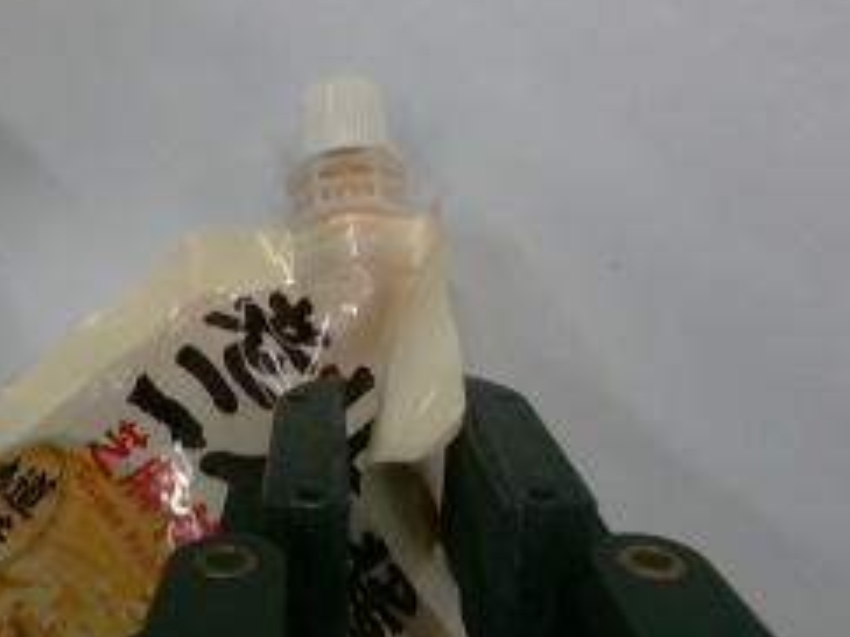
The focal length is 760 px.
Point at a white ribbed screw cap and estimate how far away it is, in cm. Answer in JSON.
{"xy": [341, 117], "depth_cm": 13.6}
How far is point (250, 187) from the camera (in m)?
0.15
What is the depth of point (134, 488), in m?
0.12
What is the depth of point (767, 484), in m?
0.12
